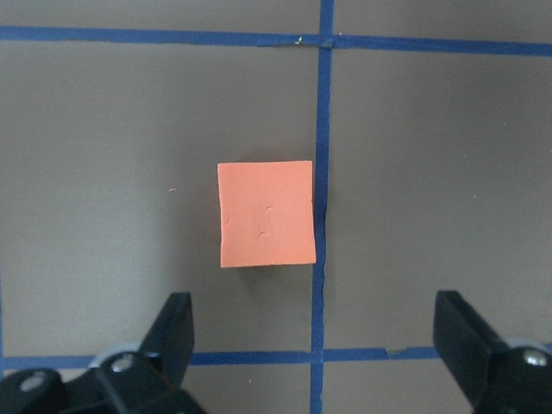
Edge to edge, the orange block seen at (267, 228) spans 54 mm.
